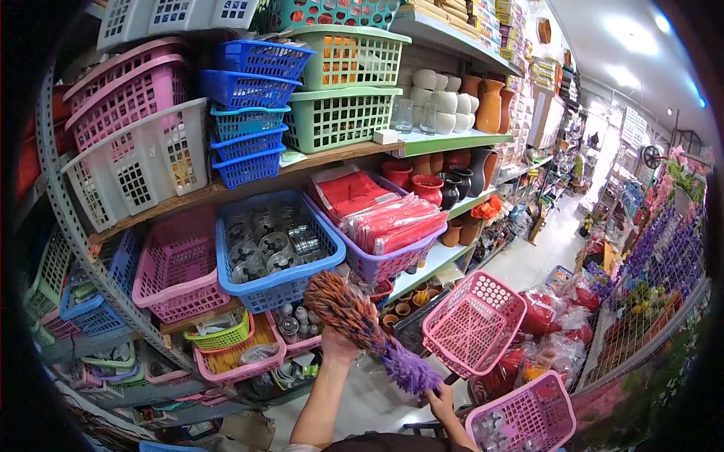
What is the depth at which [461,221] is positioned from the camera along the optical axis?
1.312 metres

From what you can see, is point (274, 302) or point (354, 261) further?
point (354, 261)

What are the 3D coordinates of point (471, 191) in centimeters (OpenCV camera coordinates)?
(51.9, -16.2, 106.0)

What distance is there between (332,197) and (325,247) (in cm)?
15.0

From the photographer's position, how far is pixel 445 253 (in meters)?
1.387

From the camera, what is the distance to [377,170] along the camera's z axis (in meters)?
1.108

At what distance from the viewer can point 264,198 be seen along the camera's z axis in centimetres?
68.9

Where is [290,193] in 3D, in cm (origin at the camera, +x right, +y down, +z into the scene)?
(-25.0, -10.1, 72.2)

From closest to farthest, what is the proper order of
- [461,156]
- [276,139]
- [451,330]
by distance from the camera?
[276,139]
[451,330]
[461,156]

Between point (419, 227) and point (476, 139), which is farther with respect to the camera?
point (476, 139)

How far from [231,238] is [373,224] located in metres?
0.423

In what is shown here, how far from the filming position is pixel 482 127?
96.2 centimetres

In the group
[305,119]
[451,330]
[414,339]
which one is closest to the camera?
[305,119]

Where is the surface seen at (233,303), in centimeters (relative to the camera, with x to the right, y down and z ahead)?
(-37.6, 22.3, 54.4)

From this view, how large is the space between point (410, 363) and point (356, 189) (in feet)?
1.691

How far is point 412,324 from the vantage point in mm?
1216

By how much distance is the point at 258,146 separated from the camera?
33.2 cm

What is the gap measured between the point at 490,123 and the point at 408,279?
0.894 m

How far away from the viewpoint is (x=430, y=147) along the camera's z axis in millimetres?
859

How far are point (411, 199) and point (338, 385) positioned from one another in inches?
20.67

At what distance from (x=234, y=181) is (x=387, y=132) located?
37.6cm

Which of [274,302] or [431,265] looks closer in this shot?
[274,302]

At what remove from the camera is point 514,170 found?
4.379 feet
